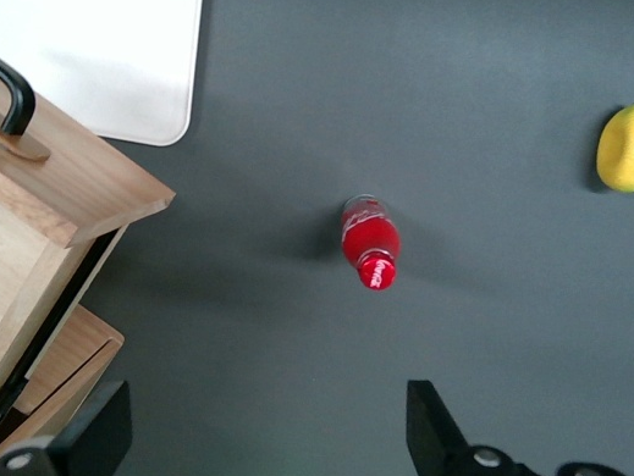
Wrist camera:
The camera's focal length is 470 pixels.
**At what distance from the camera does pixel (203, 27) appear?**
19.3 in

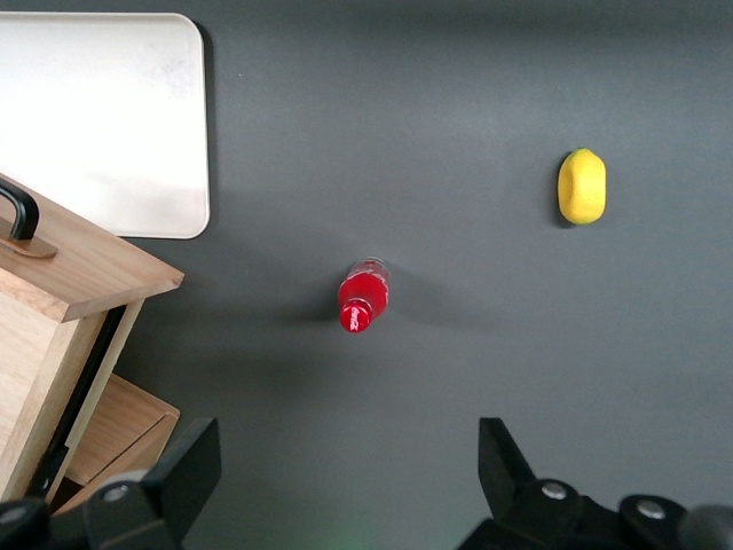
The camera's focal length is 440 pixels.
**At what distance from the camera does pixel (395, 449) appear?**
24.5 in

